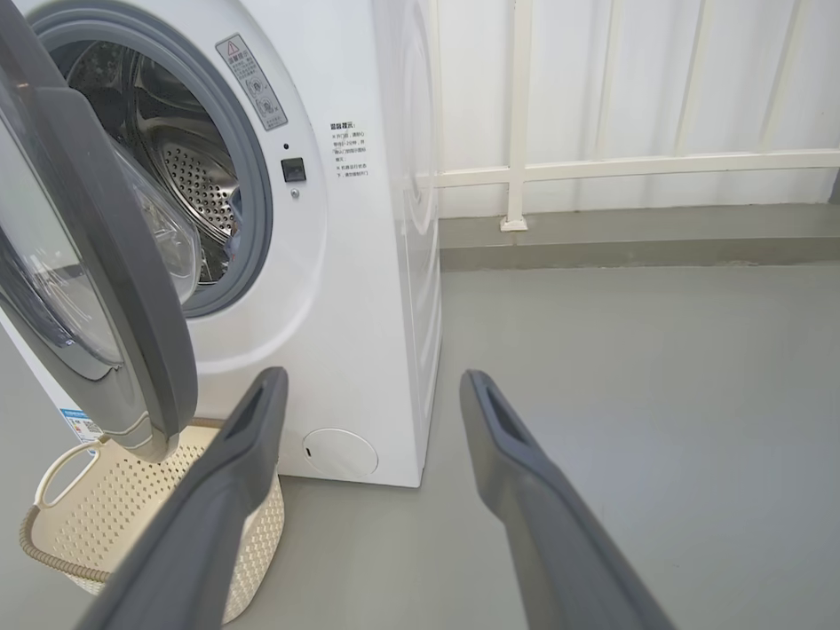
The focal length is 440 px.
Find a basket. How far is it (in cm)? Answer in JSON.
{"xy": [130, 506], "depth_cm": 61.7}
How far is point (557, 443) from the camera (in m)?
0.646
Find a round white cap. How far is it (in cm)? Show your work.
Position in the image: (340, 453)
Edges: (304, 449), (378, 459)
Apparent span = √((378 - 304)² + (459 - 449)²) = 75 px
Actual span ≈ 10.0 cm
Depth = focal length · actual span / apparent span = 440 · 10.0 / 75 = 58.7 cm
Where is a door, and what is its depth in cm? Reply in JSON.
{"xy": [121, 284], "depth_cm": 22.9}
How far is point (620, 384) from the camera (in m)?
0.739
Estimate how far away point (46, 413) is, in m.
0.882
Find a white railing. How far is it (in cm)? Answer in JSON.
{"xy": [680, 160], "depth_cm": 102.9}
